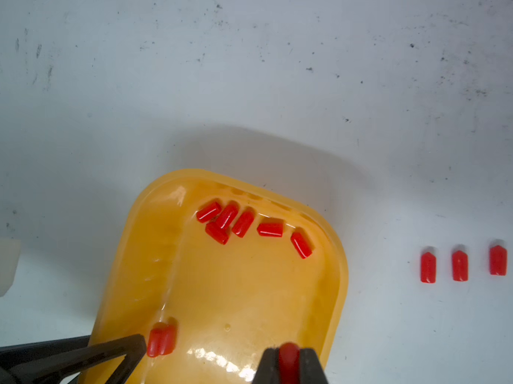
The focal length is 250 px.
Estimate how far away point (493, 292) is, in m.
0.22
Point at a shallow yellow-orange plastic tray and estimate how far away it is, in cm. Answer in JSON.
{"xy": [246, 297], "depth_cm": 23.1}
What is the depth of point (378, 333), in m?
0.23
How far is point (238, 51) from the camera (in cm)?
23.8
